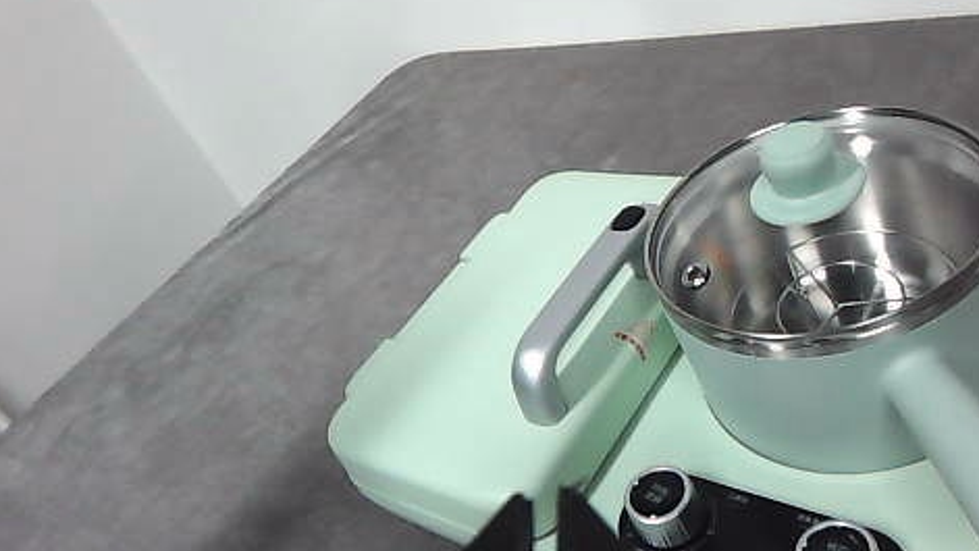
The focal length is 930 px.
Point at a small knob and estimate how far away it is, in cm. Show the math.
Position in the image: (664, 508)
Opposite edges: (647, 471), (683, 543)
Apparent size = sqrt((683 - 647)**2 + (543 - 471)**2) = 80 px
Actual size ~ 3.6 cm
Distance from the camera = focal length * actual size / apparent size = 930 * 3.6 / 80 = 41.9 cm
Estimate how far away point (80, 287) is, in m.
1.51
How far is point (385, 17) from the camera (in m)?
1.13
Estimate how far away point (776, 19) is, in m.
0.85
